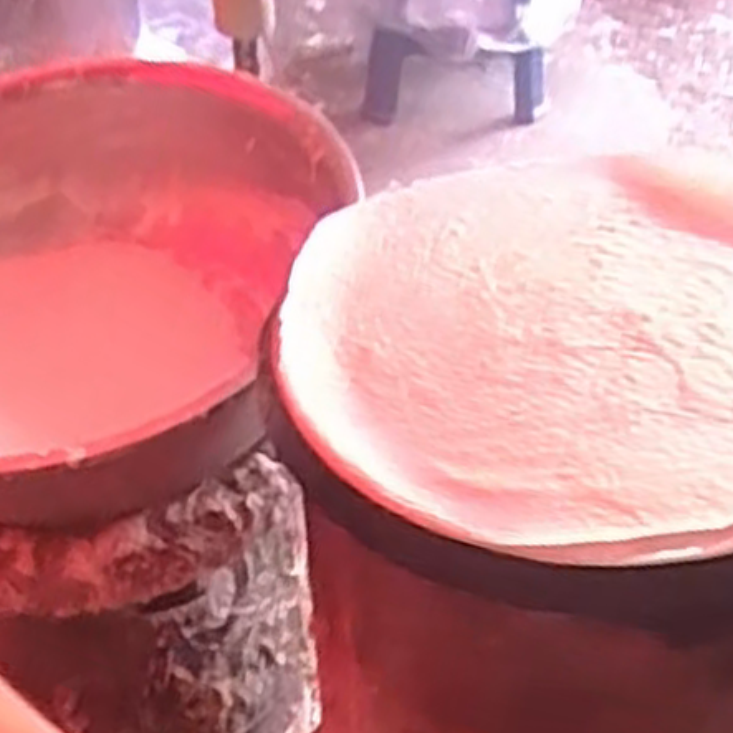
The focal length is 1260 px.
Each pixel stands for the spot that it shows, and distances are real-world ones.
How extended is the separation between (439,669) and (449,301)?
0.743 feet

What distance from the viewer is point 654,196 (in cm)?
86.5

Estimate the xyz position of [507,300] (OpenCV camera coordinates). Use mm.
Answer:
(88, -41, 784)

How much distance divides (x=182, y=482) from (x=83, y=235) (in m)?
0.357

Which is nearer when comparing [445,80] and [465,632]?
[465,632]

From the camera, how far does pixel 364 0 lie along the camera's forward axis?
7.596 feet

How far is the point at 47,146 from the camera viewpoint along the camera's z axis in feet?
4.140

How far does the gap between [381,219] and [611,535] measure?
0.309 m

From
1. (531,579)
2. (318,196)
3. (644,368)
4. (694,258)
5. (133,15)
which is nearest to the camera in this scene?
(531,579)

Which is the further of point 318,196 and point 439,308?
point 318,196

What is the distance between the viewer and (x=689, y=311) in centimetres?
76.9

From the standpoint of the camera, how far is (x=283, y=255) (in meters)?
1.196

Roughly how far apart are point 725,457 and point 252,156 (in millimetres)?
640

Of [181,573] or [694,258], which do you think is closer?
[694,258]

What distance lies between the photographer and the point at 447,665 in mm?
734

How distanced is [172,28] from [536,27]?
66.5 cm

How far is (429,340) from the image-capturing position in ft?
2.487

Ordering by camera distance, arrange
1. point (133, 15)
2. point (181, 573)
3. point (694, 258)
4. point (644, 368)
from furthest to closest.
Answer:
point (133, 15), point (181, 573), point (694, 258), point (644, 368)

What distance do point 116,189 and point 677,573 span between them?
2.607 ft

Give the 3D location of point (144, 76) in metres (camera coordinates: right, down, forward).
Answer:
(-0.211, -0.274, 1.217)

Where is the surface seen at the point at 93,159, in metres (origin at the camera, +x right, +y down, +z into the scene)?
(-0.269, -0.203, 1.258)

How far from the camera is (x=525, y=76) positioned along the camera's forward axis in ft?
7.456

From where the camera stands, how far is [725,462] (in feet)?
2.218
